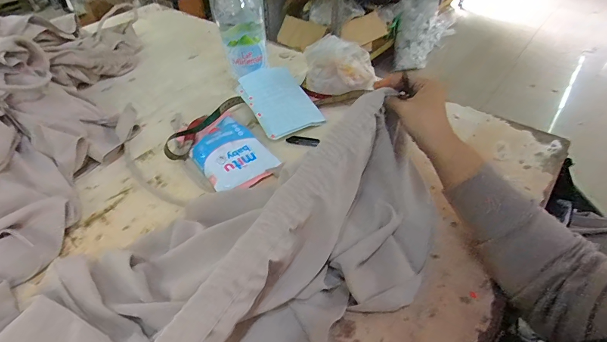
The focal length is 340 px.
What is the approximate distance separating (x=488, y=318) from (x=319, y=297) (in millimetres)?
179

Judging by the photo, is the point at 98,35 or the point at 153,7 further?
the point at 153,7

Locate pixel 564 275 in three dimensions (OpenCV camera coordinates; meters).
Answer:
(0.254, 0.101, 0.330)

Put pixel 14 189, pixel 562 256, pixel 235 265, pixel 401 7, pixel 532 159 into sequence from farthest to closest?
pixel 401 7 → pixel 532 159 → pixel 14 189 → pixel 562 256 → pixel 235 265

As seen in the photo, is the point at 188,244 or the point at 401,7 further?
the point at 401,7

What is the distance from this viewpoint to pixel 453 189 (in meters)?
0.41

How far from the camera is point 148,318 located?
35.1cm

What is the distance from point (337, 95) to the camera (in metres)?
0.64

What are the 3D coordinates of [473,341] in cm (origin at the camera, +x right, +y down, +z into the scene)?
(17.4, 17.4, 34.6)

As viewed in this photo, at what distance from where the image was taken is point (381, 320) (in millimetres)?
362

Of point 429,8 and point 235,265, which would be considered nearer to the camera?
point 235,265

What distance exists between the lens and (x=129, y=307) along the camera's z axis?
35.4 centimetres

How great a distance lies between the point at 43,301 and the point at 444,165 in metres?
0.46

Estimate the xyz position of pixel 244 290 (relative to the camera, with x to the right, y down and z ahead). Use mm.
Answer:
(-51, 103, 293)

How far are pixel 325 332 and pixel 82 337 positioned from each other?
9.40 inches

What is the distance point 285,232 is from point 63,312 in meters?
0.24

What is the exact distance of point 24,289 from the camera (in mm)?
392

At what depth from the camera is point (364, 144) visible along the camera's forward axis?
1.327ft

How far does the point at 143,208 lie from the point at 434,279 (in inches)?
15.84

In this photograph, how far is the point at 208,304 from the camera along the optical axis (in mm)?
274

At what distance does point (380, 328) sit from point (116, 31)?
89.1 centimetres

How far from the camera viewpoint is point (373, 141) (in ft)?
1.36

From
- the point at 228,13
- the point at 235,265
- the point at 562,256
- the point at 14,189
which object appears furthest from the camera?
the point at 228,13
